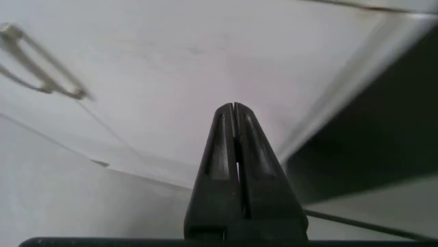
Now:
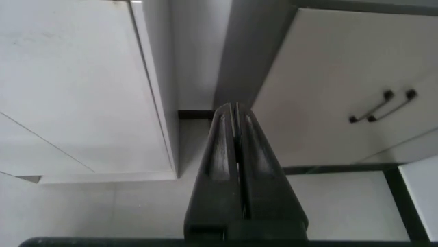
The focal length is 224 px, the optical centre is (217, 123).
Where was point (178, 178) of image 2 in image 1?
hidden
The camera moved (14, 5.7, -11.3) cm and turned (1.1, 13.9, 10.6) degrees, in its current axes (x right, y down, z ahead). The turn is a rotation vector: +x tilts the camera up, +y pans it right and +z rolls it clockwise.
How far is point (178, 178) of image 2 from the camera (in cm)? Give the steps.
Match in image 1: hidden, so can't triangulate
Depth ~ 87.5 cm
